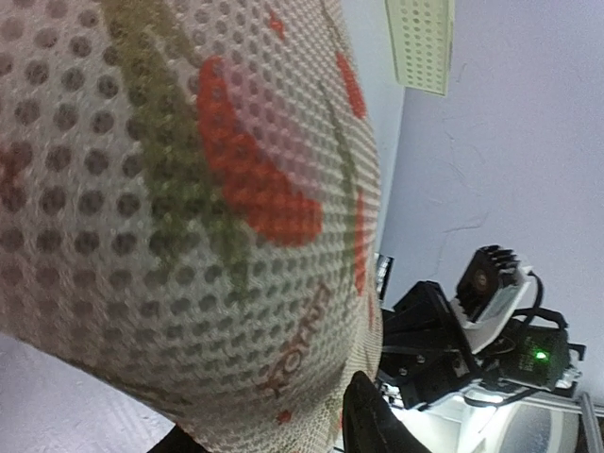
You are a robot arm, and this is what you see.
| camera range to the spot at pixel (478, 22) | 19.1 in |
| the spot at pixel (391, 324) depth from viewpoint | 8.8 in |
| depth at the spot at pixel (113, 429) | 4.2 in |
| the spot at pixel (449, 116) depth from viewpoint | 22.7 in |
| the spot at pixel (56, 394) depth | 3.2 in |
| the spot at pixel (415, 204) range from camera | 26.2 in |
